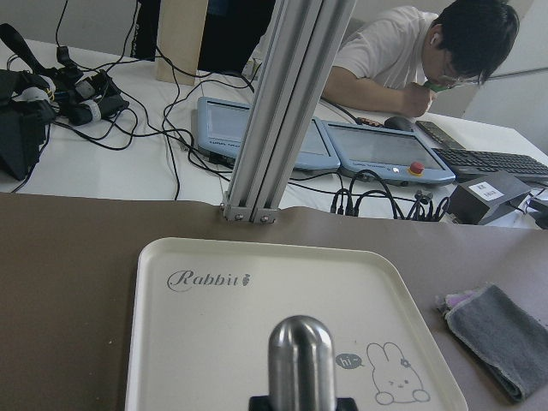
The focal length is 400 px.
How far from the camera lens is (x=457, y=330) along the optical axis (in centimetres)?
54.8

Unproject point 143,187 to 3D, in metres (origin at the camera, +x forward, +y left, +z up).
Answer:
(0.679, 0.223, 0.034)

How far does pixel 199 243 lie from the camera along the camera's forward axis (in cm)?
51.5

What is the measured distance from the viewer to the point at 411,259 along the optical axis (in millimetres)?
651

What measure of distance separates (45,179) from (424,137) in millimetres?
1008

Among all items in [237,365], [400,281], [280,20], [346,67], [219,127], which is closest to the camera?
[280,20]

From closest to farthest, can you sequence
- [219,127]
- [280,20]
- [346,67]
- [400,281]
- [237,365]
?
1. [280,20]
2. [237,365]
3. [400,281]
4. [219,127]
5. [346,67]

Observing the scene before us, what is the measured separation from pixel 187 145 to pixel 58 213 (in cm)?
33.8

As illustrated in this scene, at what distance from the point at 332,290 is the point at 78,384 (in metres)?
0.32

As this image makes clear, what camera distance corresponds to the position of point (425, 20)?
1.15 metres

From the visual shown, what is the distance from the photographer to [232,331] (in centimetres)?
45.6

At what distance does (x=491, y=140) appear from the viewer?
1325 mm

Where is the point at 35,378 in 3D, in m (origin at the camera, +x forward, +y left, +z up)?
(0.361, 0.218, -0.155)

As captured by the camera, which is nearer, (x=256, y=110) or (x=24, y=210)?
(x=256, y=110)

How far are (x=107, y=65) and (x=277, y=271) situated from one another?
0.75 m

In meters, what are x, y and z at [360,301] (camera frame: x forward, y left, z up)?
(0.551, -0.120, -0.130)

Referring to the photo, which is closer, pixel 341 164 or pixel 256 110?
pixel 256 110

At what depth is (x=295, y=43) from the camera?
39.8 centimetres

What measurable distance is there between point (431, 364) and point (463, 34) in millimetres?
904

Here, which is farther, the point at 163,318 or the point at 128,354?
the point at 163,318

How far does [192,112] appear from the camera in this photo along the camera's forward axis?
92.5 cm

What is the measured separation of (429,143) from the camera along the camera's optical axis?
1.17 meters

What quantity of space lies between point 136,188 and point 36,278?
0.848 feet
